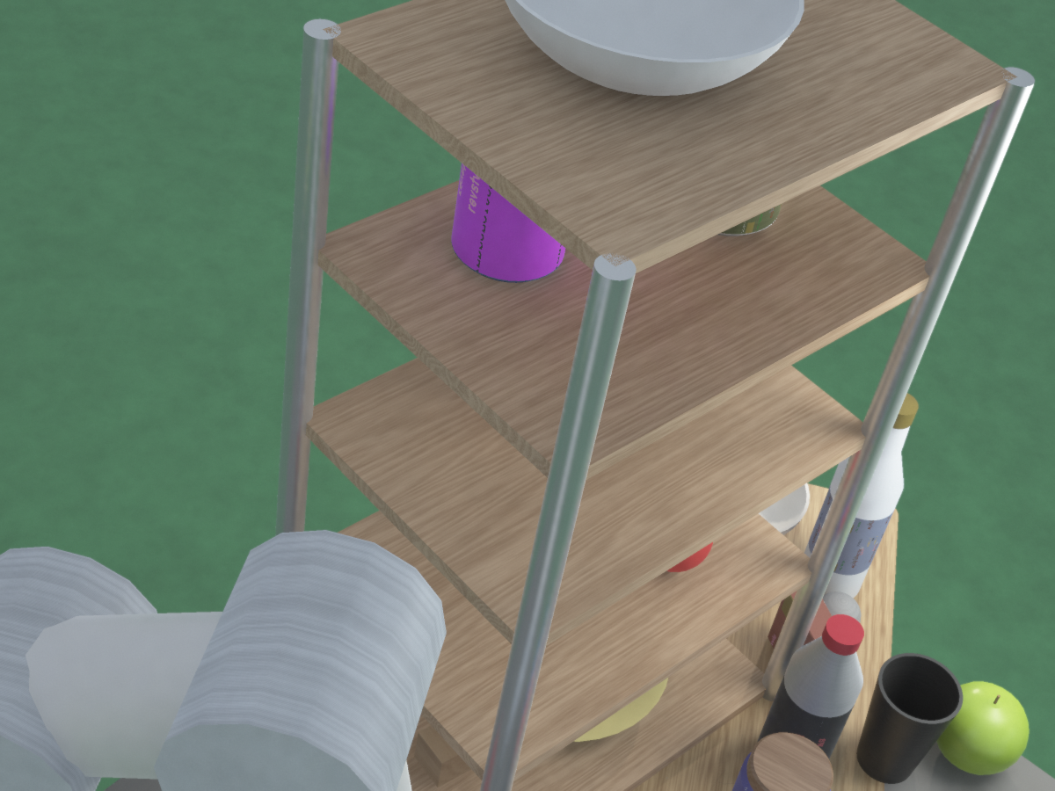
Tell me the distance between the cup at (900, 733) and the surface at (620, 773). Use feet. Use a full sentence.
The surface at (620, 773) lies at a distance from the cup at (900, 733) of about 0.8 feet.
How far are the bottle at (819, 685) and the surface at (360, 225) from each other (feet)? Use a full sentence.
The surface at (360, 225) lies at a distance from the bottle at (819, 685) of about 1.7 feet.
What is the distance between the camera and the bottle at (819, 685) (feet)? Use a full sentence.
The bottle at (819, 685) lies at roughly 4.3 feet from the camera.
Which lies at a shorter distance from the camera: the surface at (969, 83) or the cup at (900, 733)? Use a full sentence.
Of the surface at (969, 83) and the cup at (900, 733), the lower depth value goes to the surface at (969, 83).
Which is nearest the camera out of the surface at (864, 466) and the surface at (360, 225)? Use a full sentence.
Of the surface at (864, 466) and the surface at (360, 225), the lower depth value goes to the surface at (360, 225).
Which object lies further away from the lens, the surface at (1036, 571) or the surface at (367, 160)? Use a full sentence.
Comparing the surface at (367, 160) and the surface at (1036, 571), the more distant object is the surface at (367, 160).
